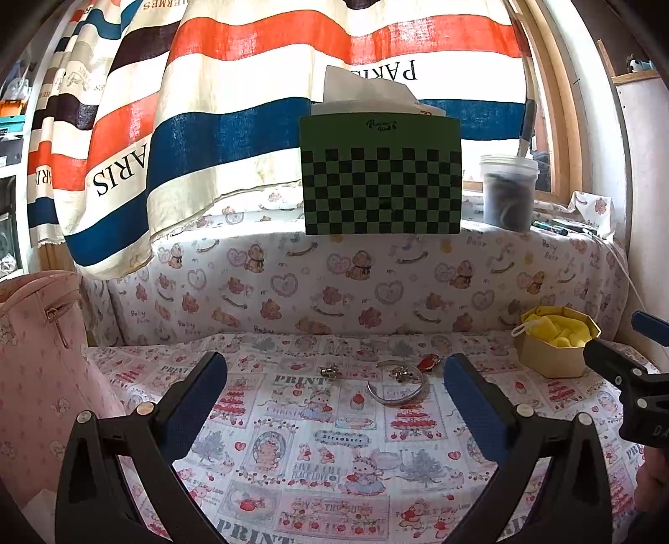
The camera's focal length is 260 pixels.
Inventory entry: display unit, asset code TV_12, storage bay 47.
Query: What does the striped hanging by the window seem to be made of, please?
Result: It seems to be fabric.
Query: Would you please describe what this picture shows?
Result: Black gripper jaws reach over a surface covered in pink printed cloth with some small jewelry and a yellow-lined box on it, while a green checkered tissue box sits on a ledge behind, in front of a striped curtain.
Query: How far apart are the spot at <532, 245> and the point at pixel <293, 469> in real space, point to point? Answer in m. Number only.
Result: 0.370
Query: How do the spot at <544, 242> and the point at pixel <293, 469> compare, which is closer to the camera?
Result: point at pixel <293, 469>
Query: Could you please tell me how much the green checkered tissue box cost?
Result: Sorry, the photo can't show that.
Query: The plastic tub at pixel <508, 193> closer than 0.17 m to the lens? (yes/no)
Result: no
Query: How far is the striped curtain at pixel <251, 84> from me, looking through this camera? Answer in m. Number only.
Result: 0.230
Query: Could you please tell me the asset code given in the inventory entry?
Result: The asset code in the entry is TV_12.
